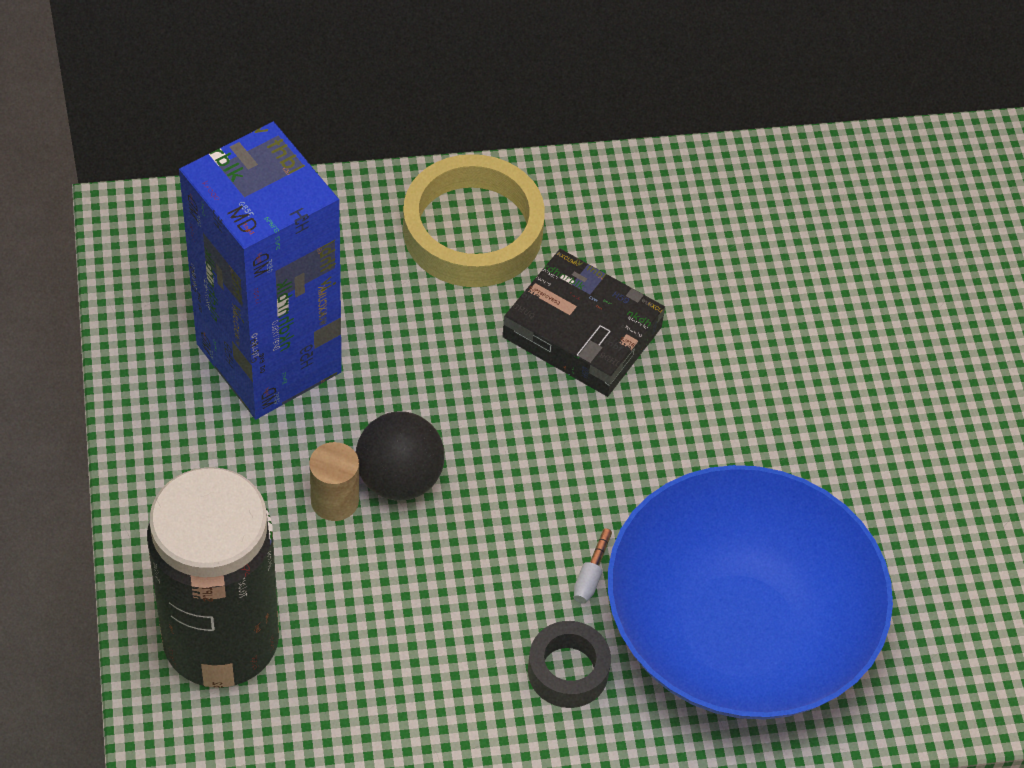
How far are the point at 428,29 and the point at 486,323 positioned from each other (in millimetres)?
352

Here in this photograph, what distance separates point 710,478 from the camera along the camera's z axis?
59.49 inches

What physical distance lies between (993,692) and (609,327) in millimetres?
344

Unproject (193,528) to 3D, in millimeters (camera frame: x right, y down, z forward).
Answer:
(-179, 81, 1355)

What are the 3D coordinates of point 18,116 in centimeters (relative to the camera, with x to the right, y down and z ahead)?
(-58.0, -31.5, 283.4)

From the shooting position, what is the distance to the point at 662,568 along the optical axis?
4.963ft

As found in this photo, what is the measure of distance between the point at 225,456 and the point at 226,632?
184 mm

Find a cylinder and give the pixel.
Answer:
[334,481]

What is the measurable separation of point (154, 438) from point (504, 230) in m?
0.289

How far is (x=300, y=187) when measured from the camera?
56.98 inches

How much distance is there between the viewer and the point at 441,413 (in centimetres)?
158.6

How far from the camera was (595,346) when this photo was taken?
1590mm

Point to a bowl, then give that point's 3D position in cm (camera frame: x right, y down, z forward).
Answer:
[749,591], at (15.0, 13.1, 151.8)

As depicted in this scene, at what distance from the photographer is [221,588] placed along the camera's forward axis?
136.0 centimetres

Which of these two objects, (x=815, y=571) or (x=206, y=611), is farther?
(x=815, y=571)

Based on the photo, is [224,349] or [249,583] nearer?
[249,583]

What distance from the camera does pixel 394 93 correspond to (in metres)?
1.942

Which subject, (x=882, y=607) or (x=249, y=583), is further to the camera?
(x=882, y=607)

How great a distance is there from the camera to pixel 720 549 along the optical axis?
152.8 cm
